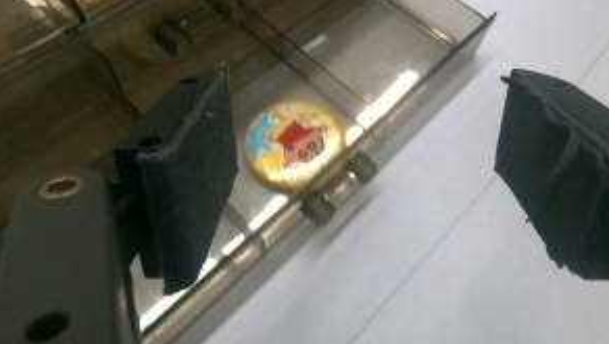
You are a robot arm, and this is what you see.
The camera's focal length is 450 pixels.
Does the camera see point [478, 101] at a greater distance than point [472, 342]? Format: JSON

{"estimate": true}

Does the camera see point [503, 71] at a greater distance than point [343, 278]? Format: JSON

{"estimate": true}

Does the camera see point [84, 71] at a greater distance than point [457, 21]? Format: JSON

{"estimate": false}

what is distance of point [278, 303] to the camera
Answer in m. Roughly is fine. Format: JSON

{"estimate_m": 0.17}

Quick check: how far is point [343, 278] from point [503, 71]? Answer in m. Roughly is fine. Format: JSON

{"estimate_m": 0.14}

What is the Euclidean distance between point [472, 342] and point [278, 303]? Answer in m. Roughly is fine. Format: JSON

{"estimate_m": 0.07}

